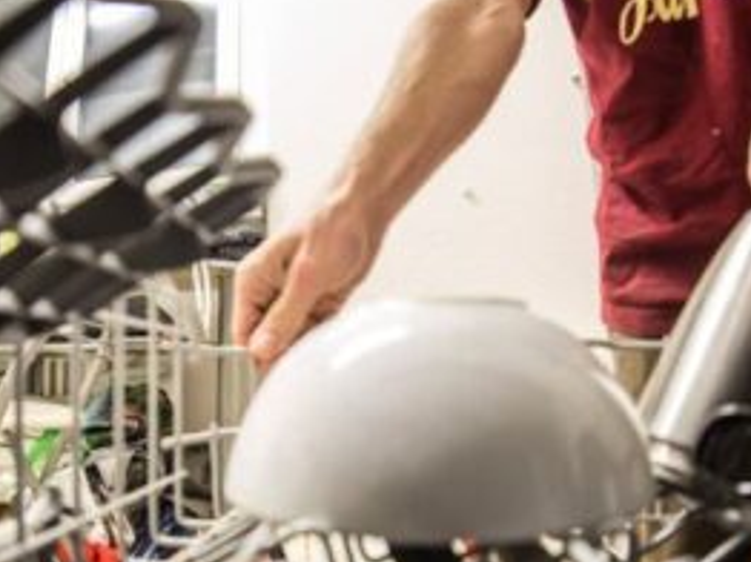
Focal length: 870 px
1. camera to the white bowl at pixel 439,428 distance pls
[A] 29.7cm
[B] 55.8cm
A
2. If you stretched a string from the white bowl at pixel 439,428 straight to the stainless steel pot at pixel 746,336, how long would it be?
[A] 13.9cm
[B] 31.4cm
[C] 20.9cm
C
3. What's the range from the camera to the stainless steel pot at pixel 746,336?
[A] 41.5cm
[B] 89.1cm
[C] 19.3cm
A
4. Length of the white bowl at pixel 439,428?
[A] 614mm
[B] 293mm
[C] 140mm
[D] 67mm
C
